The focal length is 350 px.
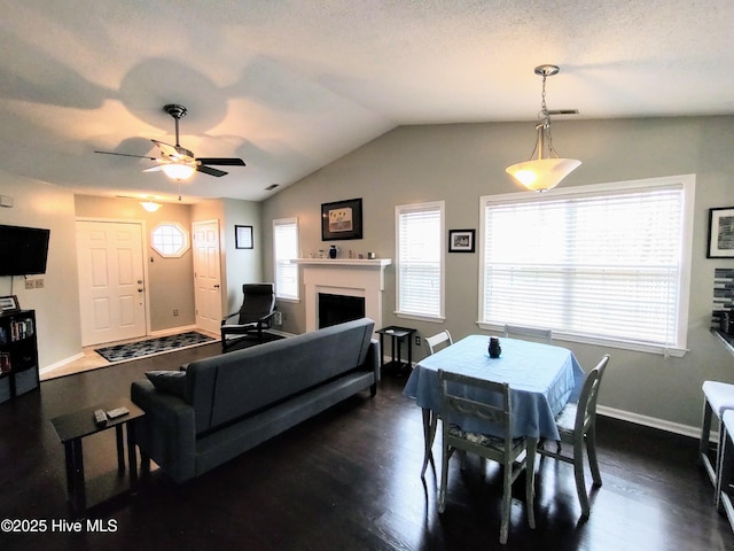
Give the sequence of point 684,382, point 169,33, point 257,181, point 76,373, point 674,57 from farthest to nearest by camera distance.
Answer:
point 257,181, point 76,373, point 684,382, point 169,33, point 674,57

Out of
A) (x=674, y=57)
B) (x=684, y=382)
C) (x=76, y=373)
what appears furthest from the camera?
(x=76, y=373)

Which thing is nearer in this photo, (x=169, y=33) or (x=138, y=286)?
(x=169, y=33)

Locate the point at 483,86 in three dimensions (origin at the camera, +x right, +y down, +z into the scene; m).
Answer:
(0.92, -1.49, 2.75)

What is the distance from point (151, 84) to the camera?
2971mm

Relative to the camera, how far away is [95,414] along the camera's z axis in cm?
231

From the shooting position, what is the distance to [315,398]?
10.1ft

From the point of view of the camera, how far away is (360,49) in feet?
8.15

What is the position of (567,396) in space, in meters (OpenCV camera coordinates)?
(1.40, 0.85, 2.44)

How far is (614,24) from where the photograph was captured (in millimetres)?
1702

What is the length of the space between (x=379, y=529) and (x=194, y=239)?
6.42 metres

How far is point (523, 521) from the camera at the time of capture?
2004mm

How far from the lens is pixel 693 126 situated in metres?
2.75

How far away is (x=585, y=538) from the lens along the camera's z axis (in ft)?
6.15

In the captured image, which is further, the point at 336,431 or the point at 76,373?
the point at 76,373

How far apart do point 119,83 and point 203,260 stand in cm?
417

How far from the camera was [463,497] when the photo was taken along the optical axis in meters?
2.21

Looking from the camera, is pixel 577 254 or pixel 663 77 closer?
pixel 663 77

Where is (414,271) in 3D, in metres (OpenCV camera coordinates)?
(0.63, -0.05, 4.57)

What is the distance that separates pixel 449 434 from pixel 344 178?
160 inches

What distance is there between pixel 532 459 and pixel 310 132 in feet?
13.2

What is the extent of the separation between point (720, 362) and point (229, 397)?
3799 mm

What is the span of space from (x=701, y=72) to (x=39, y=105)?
4932 mm
